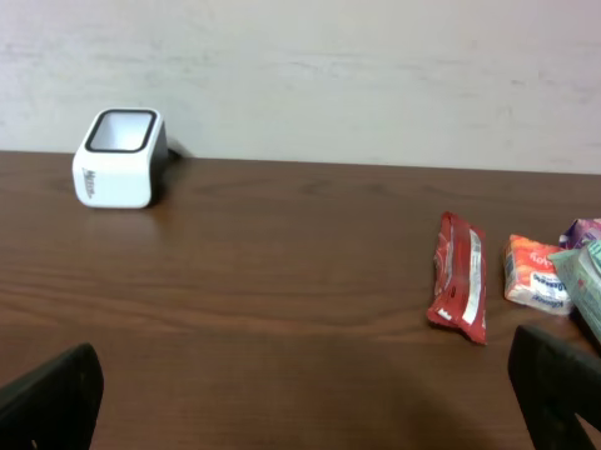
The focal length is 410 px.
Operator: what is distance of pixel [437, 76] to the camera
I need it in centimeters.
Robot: 54.9 cm
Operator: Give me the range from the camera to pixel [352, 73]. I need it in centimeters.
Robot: 54.8 cm
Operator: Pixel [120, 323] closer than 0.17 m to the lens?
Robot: No
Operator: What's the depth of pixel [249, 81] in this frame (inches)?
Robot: 21.8 in
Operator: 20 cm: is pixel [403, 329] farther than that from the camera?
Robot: Yes
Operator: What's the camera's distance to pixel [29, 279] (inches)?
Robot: 14.4 in
